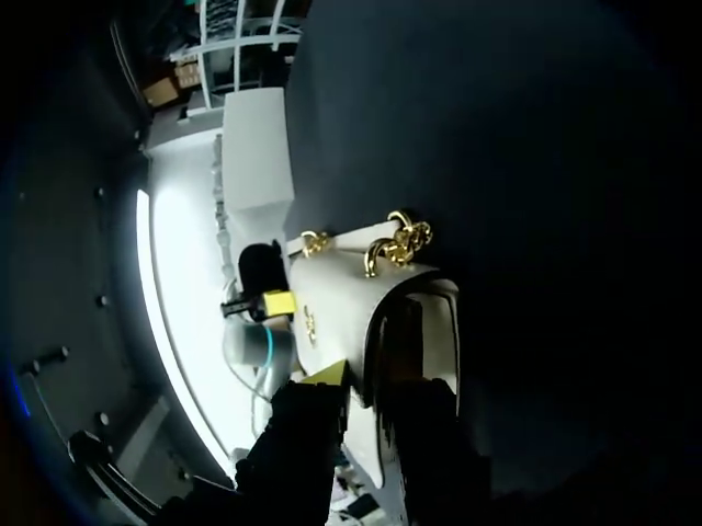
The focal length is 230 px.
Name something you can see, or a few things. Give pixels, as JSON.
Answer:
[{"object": "loose gold chain", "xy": [397, 244]}]

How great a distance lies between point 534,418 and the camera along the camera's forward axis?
0.213ft

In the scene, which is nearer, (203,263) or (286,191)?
(286,191)

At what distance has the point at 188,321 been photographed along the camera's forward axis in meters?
2.057

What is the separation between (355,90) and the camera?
143mm

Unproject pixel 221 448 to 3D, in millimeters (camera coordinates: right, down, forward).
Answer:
(-1914, 2375, 2012)

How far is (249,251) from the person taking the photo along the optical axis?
33.1 cm

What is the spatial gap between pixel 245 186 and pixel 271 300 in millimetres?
282

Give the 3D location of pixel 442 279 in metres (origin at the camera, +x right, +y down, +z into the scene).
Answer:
(0.037, 0.003, 0.104)

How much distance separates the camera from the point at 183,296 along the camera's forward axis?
6.713 feet

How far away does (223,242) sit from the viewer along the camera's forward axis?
5.957 feet

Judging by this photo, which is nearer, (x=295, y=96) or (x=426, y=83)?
(x=426, y=83)

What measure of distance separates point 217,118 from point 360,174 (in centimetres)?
347.8

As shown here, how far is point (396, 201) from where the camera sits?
13.4cm

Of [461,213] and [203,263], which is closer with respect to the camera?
[461,213]

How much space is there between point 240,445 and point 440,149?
3.588 m

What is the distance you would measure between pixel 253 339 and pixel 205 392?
8.894 feet

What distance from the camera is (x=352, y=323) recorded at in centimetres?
11.0
